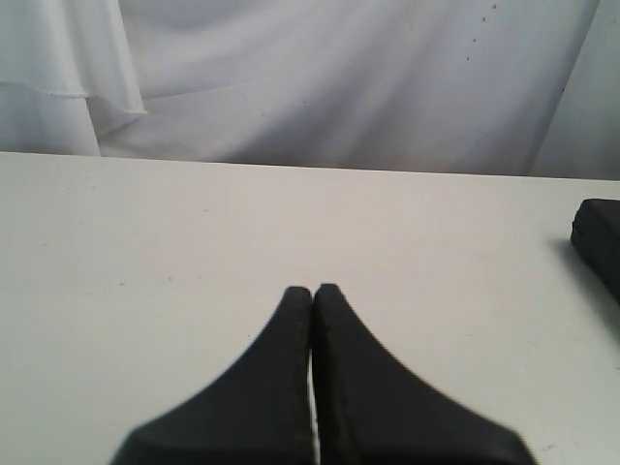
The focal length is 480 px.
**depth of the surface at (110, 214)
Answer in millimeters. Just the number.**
549

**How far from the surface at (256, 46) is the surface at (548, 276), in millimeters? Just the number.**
511

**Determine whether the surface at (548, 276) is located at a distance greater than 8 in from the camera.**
yep

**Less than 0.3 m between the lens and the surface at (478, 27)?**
nope

